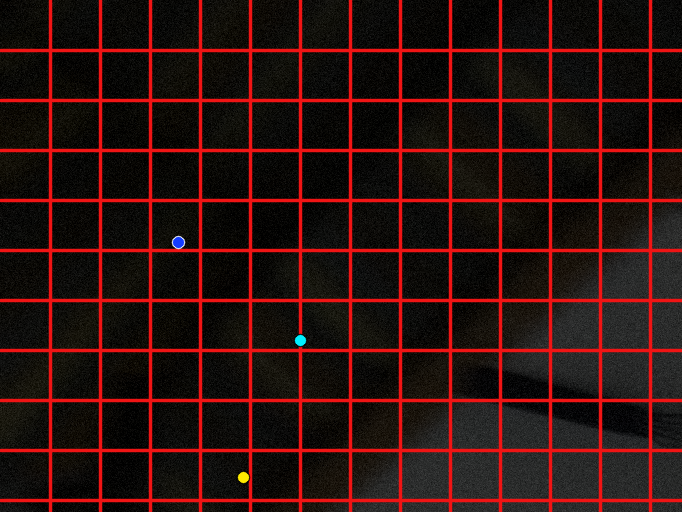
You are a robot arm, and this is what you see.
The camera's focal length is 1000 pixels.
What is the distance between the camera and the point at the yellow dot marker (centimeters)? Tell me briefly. That's 82.7 cm.
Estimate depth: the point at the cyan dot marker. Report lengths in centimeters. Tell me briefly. It's roughly 78.9 cm from the lens.
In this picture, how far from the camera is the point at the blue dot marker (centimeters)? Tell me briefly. The camera is 88.2 cm from the point at the blue dot marker.
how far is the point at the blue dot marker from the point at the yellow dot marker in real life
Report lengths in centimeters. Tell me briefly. About 21.5 cm.
